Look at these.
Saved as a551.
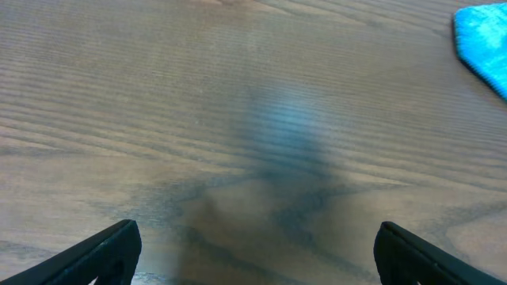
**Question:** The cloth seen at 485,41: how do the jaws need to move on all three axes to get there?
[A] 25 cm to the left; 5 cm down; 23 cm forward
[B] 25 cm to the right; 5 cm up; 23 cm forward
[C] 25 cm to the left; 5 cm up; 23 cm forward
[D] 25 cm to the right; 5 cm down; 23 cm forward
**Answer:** B

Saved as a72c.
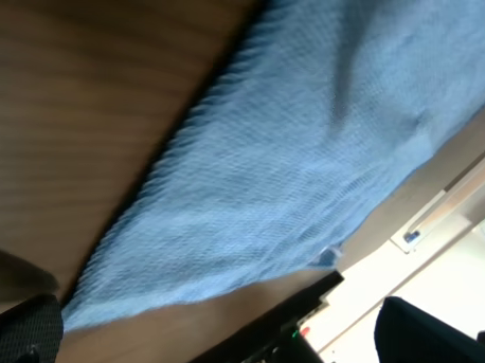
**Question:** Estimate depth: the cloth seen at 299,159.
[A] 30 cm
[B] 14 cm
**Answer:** B

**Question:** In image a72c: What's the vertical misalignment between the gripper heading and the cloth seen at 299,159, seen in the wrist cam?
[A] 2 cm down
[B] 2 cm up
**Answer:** B

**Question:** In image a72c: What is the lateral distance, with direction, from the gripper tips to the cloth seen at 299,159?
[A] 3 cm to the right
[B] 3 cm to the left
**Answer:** A

